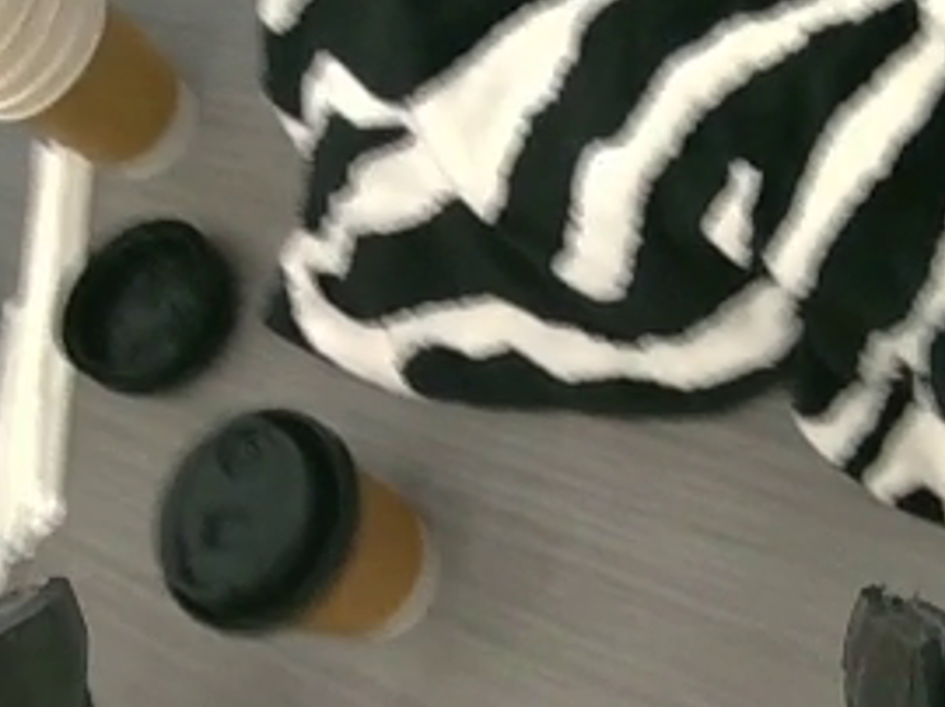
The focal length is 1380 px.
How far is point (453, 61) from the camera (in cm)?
47.8
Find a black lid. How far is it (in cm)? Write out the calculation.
Location: (260, 505)
Endpoints: (257, 414), (257, 628)
Apparent size = 628 - 414 = 214 px
True size ≈ 8.0 cm
Distance from the camera = focal length × true size / apparent size = 1380 × 8.0 / 214 = 51.6 cm
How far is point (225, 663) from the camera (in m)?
0.62
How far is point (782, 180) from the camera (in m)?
0.40
